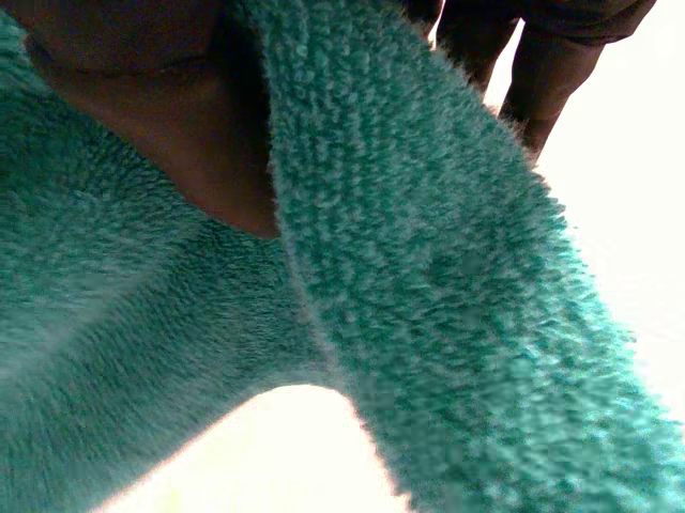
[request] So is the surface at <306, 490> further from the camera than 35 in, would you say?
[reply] No.
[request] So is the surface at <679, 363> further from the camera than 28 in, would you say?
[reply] No.
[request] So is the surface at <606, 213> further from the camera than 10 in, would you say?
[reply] Yes.
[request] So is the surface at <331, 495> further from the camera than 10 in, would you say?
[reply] Yes.
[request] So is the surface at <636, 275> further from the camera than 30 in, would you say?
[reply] No.
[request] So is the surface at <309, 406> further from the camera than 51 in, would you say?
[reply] No.
